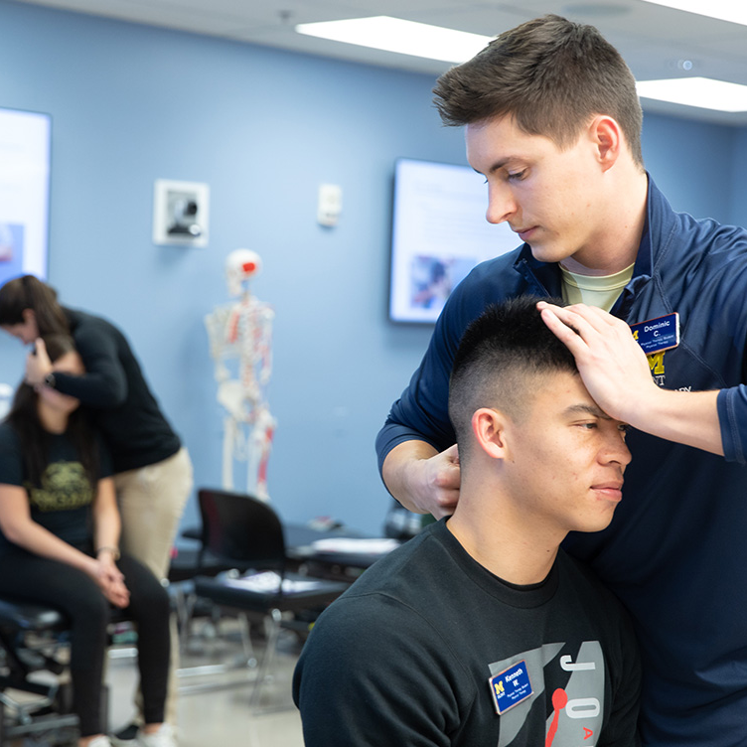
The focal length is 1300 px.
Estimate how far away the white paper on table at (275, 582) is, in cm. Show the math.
Edge pixels: (218, 580), (321, 582)
Real size ≈ 38.3 cm
Size in pixels = √((321 − 218)² + (582 − 580)²) = 103 px
Distance from the camera = focal length × real size ÷ size in pixels = 1300 × 38.3 ÷ 103 = 483.4 cm
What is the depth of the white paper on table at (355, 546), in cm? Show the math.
Edge pixels: (311, 546), (397, 547)
Real size ≈ 34.1 cm
Size in pixels = √((397 − 311)² + (547 − 546)²) = 86 px
Distance from the camera = focal length × real size ÷ size in pixels = 1300 × 34.1 ÷ 86 = 515.5 cm
